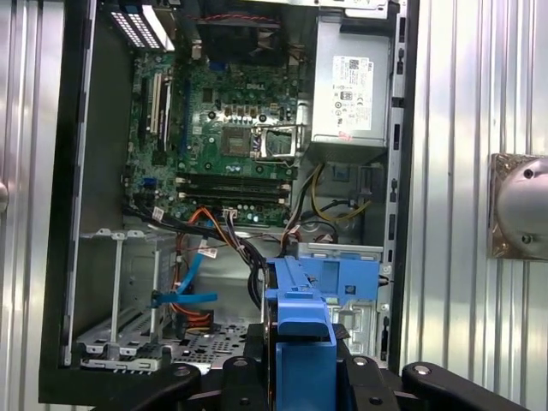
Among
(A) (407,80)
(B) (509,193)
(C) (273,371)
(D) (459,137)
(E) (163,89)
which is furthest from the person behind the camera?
(D) (459,137)

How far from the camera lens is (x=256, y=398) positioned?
0.089 metres

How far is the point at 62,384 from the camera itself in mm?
334

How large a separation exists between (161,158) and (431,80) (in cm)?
42.6

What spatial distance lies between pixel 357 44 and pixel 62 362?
446 millimetres

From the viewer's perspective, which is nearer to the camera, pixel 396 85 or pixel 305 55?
pixel 396 85

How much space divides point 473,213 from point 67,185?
545 millimetres

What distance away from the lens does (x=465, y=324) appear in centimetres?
51.3

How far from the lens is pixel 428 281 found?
0.514m

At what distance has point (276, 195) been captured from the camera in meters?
0.485

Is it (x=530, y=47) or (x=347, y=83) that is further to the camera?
(x=530, y=47)

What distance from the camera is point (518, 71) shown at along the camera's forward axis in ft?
1.712

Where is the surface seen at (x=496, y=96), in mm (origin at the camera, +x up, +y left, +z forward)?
(175, -347, 520)

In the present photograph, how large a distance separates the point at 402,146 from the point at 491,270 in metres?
0.308

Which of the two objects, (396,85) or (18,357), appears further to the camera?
(18,357)

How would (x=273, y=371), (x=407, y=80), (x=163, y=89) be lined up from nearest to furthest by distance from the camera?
(x=273, y=371), (x=407, y=80), (x=163, y=89)

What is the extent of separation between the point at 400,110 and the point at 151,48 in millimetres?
360

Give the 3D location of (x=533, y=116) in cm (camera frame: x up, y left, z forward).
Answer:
(14.3, -40.4, 51.9)

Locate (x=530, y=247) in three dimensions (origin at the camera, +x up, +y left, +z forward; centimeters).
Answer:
(-5.5, -37.0, 48.0)

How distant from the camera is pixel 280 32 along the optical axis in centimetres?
37.6

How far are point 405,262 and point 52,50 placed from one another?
23.04 inches

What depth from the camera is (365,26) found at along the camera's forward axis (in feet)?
1.147

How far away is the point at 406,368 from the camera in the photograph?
0.366 ft
